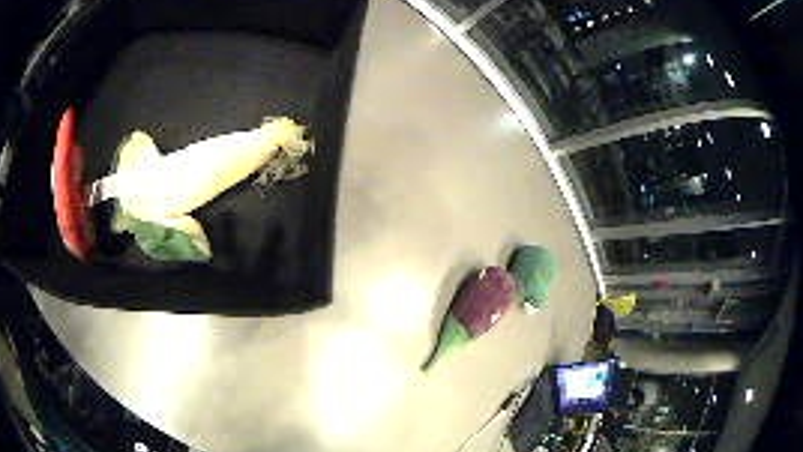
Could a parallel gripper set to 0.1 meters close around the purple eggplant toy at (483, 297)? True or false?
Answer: true
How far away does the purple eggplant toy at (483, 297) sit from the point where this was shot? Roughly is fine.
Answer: about 0.33 meters
